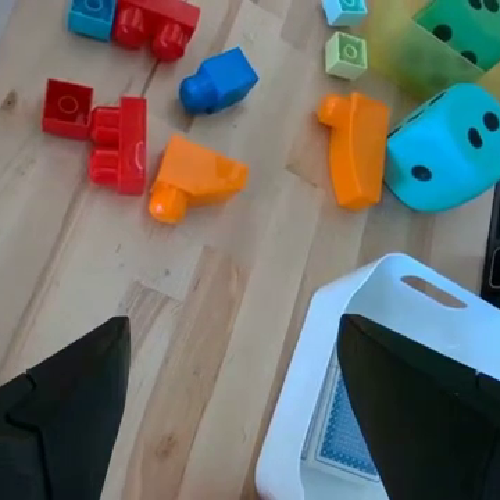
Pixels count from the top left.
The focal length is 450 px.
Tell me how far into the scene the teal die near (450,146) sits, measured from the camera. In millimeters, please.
351
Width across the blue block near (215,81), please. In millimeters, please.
39
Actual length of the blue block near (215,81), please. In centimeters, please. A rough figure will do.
6
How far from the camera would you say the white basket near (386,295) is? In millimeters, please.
354
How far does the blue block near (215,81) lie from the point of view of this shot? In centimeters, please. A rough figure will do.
34
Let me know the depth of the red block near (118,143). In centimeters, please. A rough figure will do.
32
